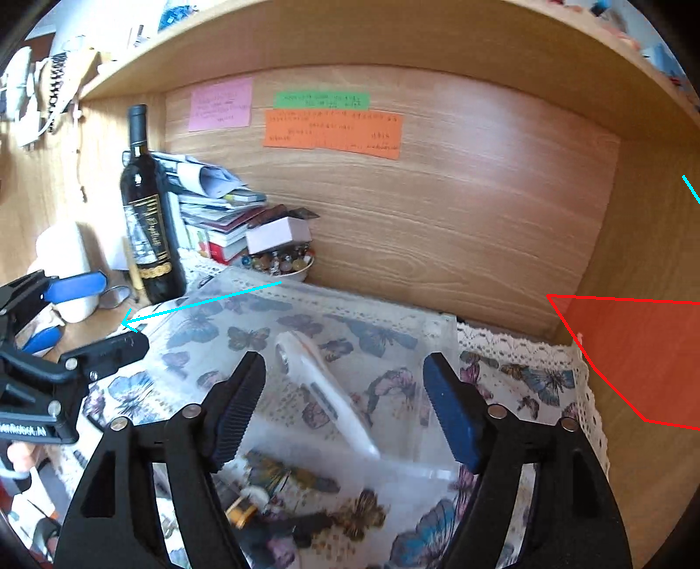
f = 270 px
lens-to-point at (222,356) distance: 27.0 centimetres
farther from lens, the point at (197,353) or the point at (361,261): the point at (361,261)
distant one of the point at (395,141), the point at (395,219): the point at (395,219)
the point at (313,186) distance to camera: 37.7 centimetres
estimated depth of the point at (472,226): 32.8 centimetres
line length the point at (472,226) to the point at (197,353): 37.7 centimetres
